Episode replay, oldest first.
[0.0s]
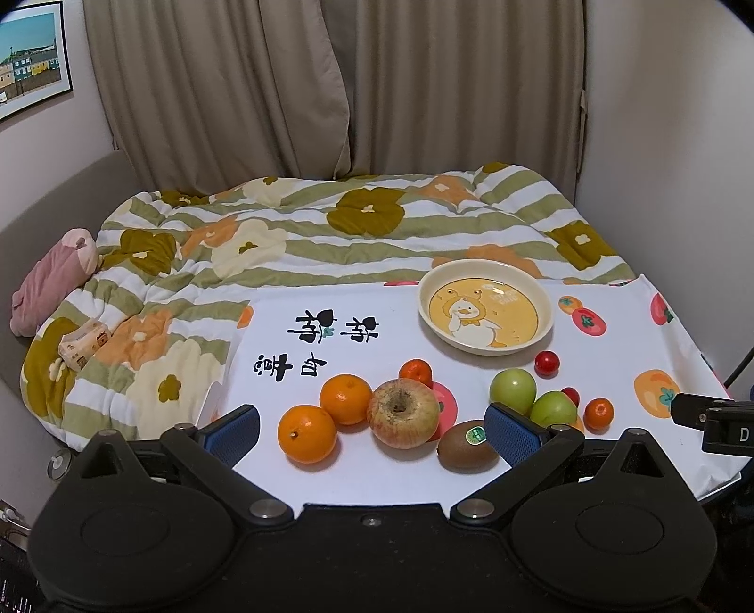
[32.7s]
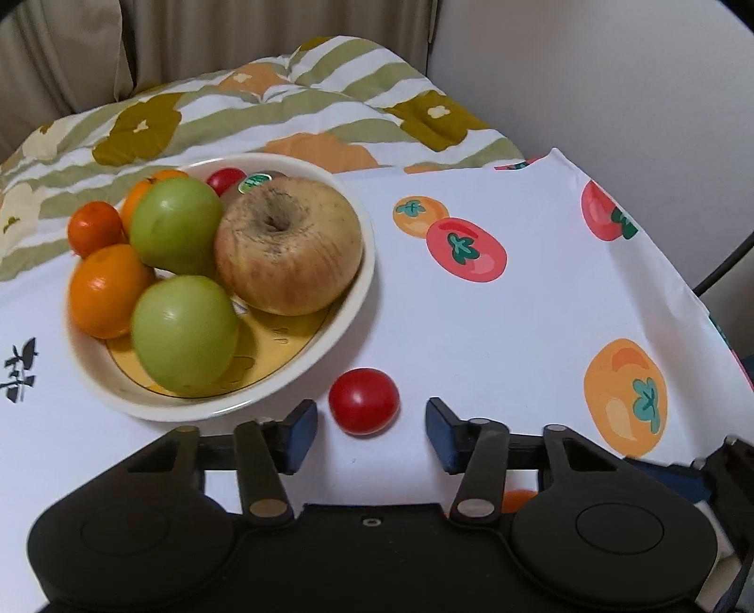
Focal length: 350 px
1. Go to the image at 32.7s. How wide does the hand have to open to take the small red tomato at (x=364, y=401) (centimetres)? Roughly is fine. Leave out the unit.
3
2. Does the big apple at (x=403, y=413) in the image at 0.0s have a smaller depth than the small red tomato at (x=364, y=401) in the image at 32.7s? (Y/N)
N
